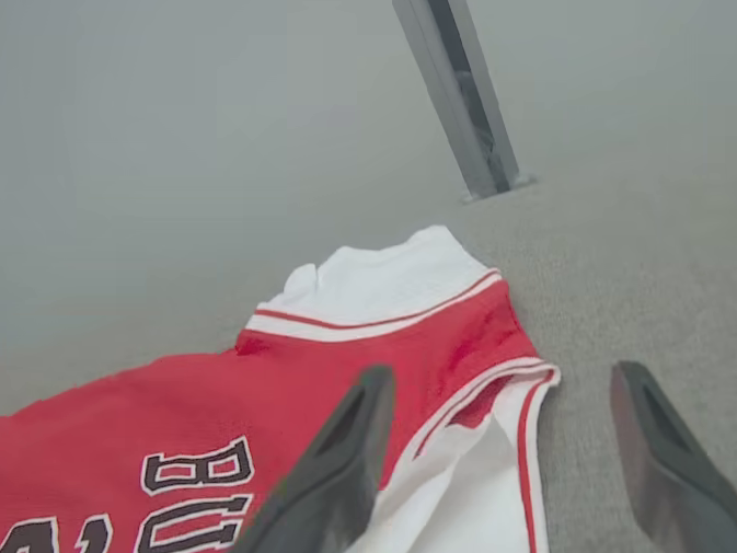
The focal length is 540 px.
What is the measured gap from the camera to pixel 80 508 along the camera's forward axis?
0.291 meters

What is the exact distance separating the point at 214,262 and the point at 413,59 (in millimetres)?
395

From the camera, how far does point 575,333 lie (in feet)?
0.768

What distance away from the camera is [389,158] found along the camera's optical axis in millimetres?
702

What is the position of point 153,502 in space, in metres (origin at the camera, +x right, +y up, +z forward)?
(-0.099, -0.106, 0.268)

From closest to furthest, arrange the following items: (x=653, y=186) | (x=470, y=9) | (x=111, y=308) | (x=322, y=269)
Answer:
(x=653, y=186)
(x=322, y=269)
(x=470, y=9)
(x=111, y=308)

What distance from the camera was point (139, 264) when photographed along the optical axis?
33.43 inches

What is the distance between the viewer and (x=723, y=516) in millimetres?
60

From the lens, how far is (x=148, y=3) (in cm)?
65.7

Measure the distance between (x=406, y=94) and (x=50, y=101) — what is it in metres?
0.414

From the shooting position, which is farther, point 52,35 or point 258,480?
point 52,35

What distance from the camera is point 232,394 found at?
11.73 inches

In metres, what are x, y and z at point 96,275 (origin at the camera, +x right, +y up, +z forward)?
(-0.378, -0.003, 0.872)

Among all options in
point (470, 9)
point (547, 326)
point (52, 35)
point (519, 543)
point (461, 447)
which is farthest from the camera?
point (52, 35)

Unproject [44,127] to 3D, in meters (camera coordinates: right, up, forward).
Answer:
(-0.378, 0.174, 0.756)

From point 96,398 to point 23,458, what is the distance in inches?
1.94

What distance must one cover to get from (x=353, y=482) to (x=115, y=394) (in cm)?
32.1

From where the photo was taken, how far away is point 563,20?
0.576m

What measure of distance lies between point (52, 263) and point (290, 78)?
45.7 centimetres

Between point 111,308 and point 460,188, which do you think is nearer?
point 460,188

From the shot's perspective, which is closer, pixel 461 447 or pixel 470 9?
pixel 461 447

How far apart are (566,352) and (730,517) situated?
0.565ft

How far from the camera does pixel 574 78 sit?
604 mm
